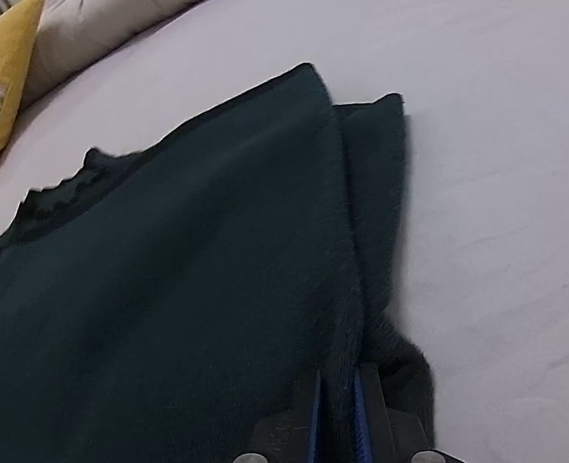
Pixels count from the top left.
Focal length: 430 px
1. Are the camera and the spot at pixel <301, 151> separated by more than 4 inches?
yes
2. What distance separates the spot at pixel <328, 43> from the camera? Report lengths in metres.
0.28 metres
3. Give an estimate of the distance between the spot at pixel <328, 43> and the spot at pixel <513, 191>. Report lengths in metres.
0.18 metres
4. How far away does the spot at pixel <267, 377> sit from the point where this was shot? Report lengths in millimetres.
133 millimetres
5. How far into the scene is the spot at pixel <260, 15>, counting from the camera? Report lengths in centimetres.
39 centimetres
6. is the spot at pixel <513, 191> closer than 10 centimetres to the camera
no
